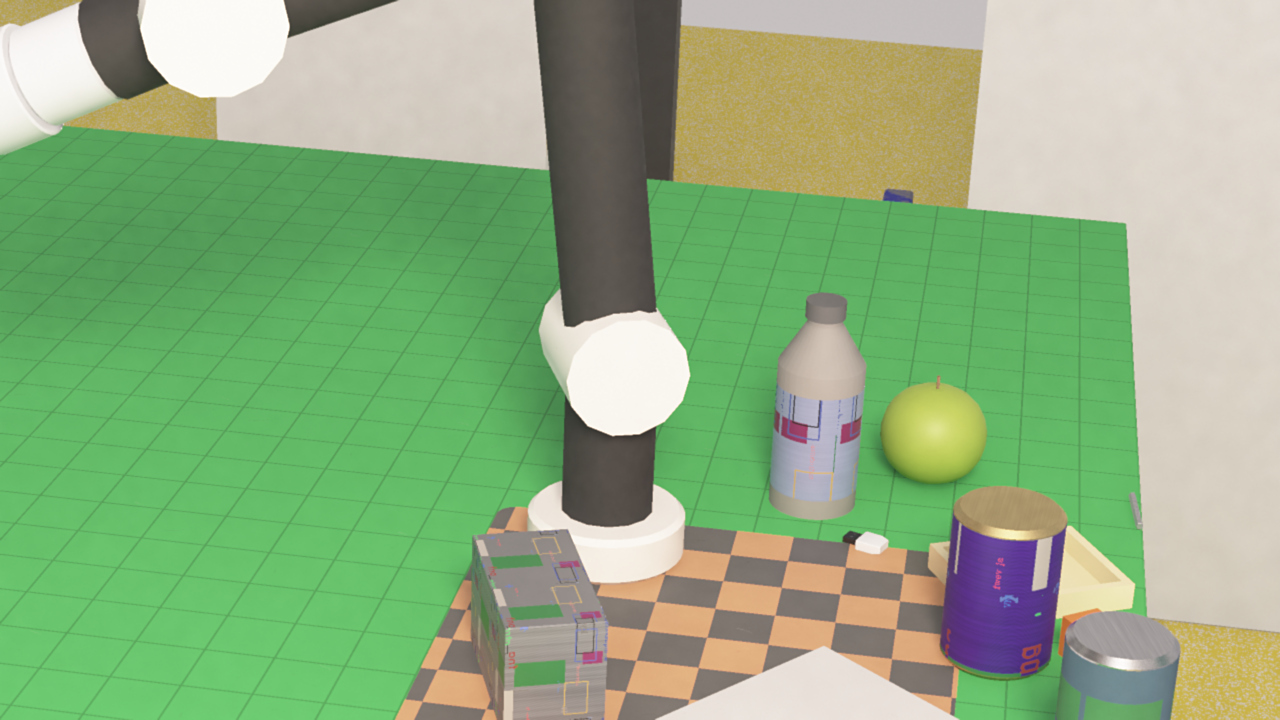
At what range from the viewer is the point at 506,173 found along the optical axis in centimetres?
253.7

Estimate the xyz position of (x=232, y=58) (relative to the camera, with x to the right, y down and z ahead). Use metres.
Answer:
(-0.239, -0.177, 1.448)

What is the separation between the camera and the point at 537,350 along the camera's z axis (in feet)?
6.911

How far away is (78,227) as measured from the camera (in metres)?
2.338

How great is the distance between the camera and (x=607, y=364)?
1.660 meters

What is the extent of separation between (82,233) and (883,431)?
85.4 cm

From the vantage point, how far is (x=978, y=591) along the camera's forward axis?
1.598 meters

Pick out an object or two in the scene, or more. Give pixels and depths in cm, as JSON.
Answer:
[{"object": "plug", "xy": [866, 542], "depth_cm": 178.2}, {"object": "box", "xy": [537, 627], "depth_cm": 150.2}]

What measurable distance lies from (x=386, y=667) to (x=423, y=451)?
13.07 inches

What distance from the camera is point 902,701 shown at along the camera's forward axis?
1.539 meters

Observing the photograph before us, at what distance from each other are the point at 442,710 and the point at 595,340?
0.883 feet

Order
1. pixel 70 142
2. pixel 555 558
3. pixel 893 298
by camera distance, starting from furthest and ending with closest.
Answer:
pixel 70 142 → pixel 893 298 → pixel 555 558

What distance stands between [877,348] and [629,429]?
50.9 centimetres

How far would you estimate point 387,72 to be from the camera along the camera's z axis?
4.100 meters

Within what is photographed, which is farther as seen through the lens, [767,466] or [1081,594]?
[767,466]

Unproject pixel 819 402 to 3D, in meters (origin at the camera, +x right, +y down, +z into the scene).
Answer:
(0.130, 0.031, 1.792)

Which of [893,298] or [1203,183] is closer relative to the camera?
[893,298]

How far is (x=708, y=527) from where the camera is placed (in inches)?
71.27
